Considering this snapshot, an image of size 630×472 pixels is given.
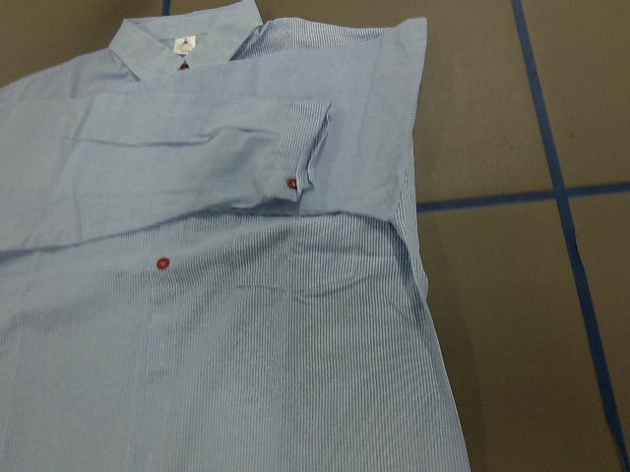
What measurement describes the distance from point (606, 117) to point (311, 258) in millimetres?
305

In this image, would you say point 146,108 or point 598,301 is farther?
point 146,108

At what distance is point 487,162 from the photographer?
42.8 cm

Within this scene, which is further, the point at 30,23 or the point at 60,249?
the point at 30,23

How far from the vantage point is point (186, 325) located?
424 mm

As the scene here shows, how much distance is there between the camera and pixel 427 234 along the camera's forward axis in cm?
41.7

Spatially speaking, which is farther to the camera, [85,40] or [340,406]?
[85,40]

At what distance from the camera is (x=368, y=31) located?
49.7cm

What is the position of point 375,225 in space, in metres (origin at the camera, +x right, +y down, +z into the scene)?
(0.055, -0.008, 0.421)

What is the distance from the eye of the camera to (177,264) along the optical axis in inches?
17.31

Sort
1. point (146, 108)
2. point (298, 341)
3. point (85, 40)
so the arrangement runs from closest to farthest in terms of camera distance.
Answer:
point (298, 341) → point (146, 108) → point (85, 40)

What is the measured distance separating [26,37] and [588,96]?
662mm

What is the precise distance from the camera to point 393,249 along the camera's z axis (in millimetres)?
415

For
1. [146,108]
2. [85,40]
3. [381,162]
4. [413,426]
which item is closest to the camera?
[413,426]

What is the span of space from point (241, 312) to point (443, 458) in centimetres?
20.8

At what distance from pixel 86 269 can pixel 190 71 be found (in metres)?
0.247

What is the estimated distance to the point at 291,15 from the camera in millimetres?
524

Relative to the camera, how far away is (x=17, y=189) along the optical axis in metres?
0.502

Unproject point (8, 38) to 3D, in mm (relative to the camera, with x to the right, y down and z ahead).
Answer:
(-400, -255, 588)

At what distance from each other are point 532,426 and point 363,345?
0.473 ft

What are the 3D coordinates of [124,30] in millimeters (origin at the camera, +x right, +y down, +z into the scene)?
(-235, -250, 557)

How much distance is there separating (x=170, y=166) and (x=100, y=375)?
214mm

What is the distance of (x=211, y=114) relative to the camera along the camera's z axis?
1.623 ft
